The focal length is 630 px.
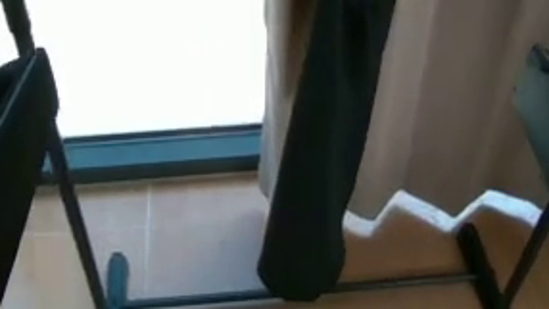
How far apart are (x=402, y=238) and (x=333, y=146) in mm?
951

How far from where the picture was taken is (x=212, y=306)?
1335 millimetres

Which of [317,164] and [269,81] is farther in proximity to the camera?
[269,81]

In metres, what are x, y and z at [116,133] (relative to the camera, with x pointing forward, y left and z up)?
(1.557, 0.396, 0.055)

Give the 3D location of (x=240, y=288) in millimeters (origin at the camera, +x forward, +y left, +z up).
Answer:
(1355, 72, -280)

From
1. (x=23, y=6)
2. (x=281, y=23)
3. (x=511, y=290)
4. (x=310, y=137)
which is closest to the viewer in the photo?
(x=310, y=137)

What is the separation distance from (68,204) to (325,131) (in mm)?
528

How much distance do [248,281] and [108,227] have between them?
1.152ft

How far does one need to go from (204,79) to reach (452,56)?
0.574 meters

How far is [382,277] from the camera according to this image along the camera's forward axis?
1.388 meters

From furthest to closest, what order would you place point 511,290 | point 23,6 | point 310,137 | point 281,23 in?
1. point 511,290
2. point 281,23
3. point 23,6
4. point 310,137

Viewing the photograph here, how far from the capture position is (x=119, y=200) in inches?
59.05

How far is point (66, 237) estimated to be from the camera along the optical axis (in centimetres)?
144.1

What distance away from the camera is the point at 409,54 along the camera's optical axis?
1129 millimetres

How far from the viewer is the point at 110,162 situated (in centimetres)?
150.2

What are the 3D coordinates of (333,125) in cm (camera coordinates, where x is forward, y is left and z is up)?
(53.0, -4.9, 2.5)

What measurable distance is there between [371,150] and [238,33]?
0.385m

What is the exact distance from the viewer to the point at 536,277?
139.5 cm

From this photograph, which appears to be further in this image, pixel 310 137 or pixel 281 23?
pixel 281 23

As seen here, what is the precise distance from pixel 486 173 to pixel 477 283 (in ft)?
0.775

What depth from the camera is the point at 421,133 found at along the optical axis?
4.403 feet

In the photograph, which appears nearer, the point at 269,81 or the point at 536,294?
the point at 269,81

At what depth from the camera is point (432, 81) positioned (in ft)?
4.026
